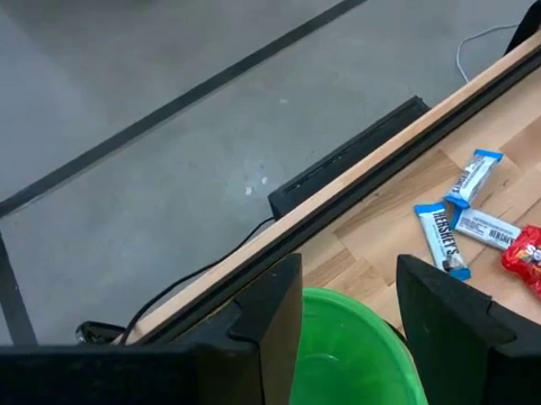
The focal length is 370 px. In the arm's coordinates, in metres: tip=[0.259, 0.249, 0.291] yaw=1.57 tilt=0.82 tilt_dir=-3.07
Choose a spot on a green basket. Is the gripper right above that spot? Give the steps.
Green basket: pixel (355, 369)
Where the gripper would land: (352, 347)
Offset right in the picture ≈ 0.002 m
Offset up in the picture ≈ -0.016 m
Picture right, in the arm's axes = (cos(yaw), sin(yaw)) = (cos(1.57), sin(1.57)) = (0.001, 1.000)
Picture up, in the arm's axes = (-sin(yaw), cos(yaw)) = (-1.000, 0.001)
Move = offset right × picture right + offset up × picture up = 0.002 × (0.001, 1.000) + (-0.016) × (-1.000, 0.001) = (0.016, 0.002) m
Target = tip + move = (0.259, 0.249) + (0.016, 0.002) = (0.275, 0.251) m
Distance to move = √(0.016² + 0.002²) = 0.016 m
Lined up (within 0.02 m)? 0.016 < 0.02, so yes
